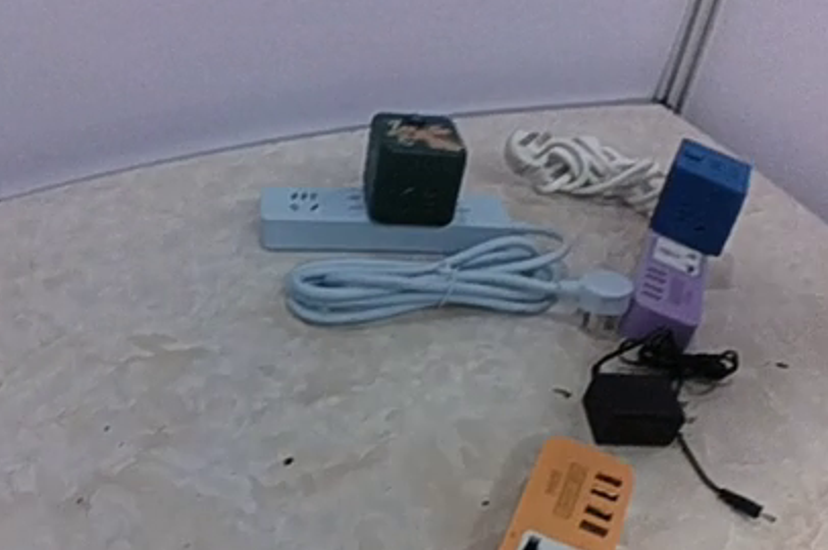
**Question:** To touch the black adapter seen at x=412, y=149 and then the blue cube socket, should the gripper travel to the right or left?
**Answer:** right

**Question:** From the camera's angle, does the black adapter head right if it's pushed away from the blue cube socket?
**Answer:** no

